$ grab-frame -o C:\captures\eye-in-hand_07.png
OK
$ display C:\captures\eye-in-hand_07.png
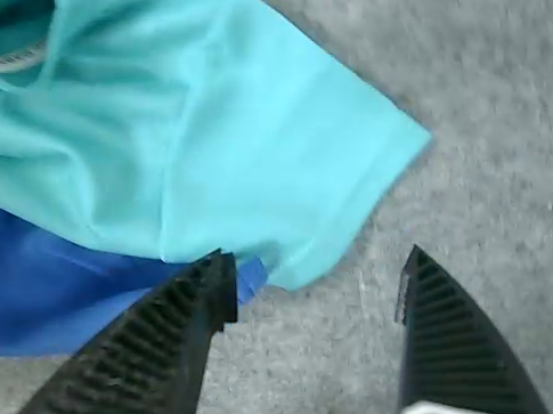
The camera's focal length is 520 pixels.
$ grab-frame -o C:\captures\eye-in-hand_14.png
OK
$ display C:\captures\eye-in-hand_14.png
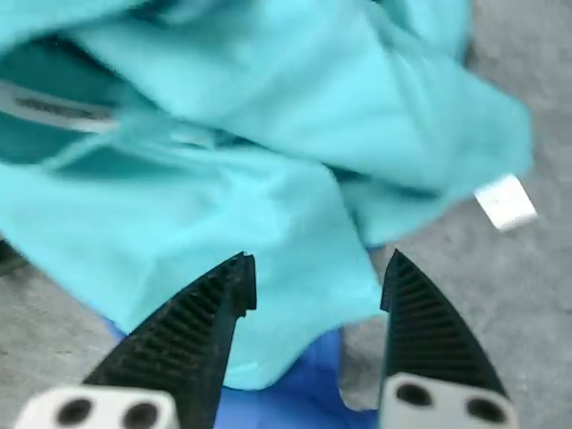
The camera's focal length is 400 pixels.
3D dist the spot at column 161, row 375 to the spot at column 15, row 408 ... 8.3 inches
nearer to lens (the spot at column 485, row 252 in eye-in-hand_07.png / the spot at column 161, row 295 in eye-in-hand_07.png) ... The spot at column 161, row 295 in eye-in-hand_07.png
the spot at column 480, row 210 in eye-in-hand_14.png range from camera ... 7.0 inches
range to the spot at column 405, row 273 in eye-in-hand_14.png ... 4.7 inches
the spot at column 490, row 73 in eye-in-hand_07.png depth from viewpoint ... 8.3 inches
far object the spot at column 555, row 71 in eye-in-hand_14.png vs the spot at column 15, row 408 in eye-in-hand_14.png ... The spot at column 15, row 408 in eye-in-hand_14.png
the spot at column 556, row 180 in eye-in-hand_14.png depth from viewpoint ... 6.8 inches
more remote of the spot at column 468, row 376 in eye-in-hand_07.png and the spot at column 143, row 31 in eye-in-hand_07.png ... The spot at column 143, row 31 in eye-in-hand_07.png
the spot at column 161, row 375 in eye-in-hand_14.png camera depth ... 3.3 inches
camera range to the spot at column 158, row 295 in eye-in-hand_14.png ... 7.4 inches
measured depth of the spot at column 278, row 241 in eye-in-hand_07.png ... 8.3 inches
